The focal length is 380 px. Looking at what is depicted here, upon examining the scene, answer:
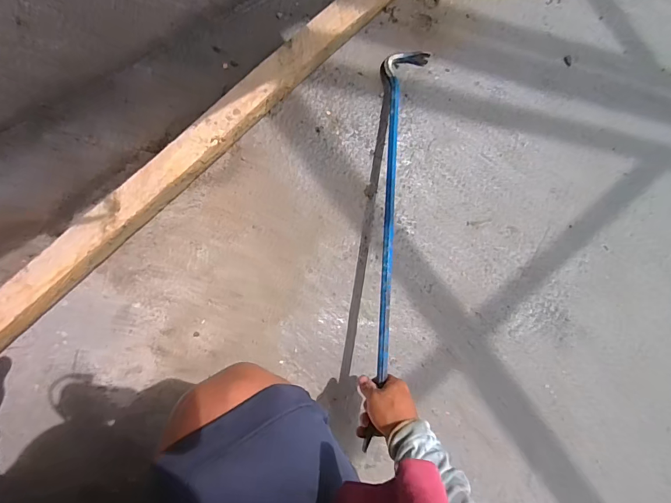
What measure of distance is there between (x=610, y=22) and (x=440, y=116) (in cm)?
46.5

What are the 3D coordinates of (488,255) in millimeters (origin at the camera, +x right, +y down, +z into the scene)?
(305, 9, 753)

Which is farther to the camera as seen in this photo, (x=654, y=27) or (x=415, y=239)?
(x=654, y=27)

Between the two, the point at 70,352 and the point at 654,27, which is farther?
the point at 654,27

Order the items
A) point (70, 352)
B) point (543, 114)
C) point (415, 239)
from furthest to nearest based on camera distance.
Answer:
1. point (543, 114)
2. point (415, 239)
3. point (70, 352)

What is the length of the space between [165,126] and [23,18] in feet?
0.725

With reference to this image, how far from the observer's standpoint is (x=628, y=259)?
784mm

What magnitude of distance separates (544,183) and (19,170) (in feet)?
3.120

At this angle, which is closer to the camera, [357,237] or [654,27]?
[357,237]

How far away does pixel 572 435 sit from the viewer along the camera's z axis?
742 mm

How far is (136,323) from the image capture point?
24.00 inches

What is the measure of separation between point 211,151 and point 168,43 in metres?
0.217

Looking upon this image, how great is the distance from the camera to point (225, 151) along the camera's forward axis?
0.653 meters

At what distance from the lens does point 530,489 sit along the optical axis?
71.2 cm

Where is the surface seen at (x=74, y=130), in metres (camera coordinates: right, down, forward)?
(-0.421, -0.195, 0.609)

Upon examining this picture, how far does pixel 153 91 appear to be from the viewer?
0.642 metres

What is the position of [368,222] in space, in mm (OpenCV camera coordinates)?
(63, -54, 712)

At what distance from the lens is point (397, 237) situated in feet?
2.369

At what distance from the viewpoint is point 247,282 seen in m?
0.655

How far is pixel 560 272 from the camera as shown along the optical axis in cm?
77.3

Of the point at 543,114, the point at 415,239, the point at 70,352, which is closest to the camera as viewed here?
the point at 70,352

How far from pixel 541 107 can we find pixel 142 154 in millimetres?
796

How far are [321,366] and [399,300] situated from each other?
7.40 inches
